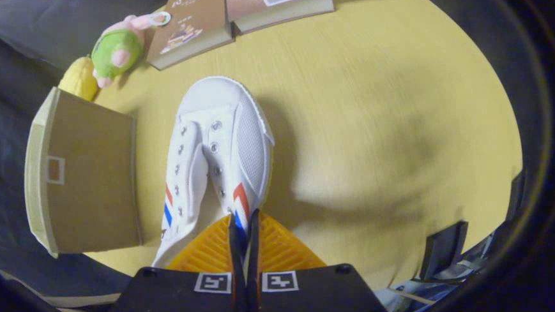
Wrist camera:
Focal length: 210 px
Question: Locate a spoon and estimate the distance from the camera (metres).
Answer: This image doesn't seem to have a spoon in it.

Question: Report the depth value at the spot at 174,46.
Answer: 0.27 meters

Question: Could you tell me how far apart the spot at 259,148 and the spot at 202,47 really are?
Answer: 0.26 meters

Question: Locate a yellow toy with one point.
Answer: 79,80

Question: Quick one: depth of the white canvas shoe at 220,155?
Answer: 0.15 meters

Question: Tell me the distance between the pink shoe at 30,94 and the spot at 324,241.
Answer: This photo doesn't show any pink shoe.

